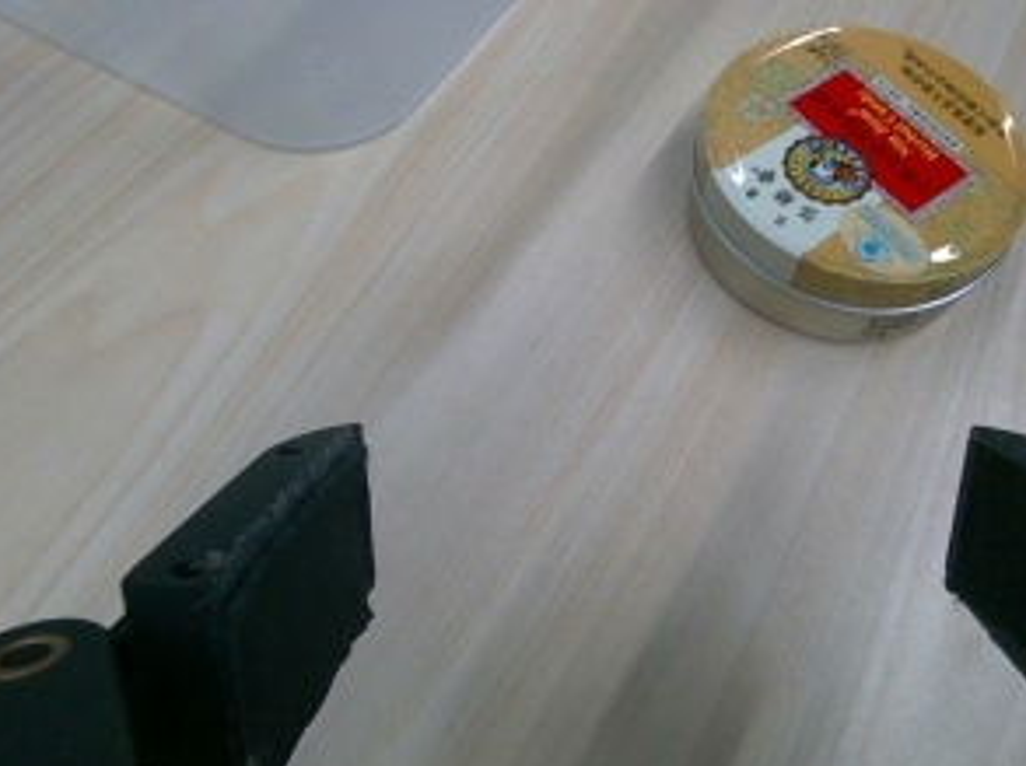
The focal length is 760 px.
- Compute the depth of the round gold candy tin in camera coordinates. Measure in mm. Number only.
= 152
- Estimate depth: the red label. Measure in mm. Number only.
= 161
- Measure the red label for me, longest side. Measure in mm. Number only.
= 35
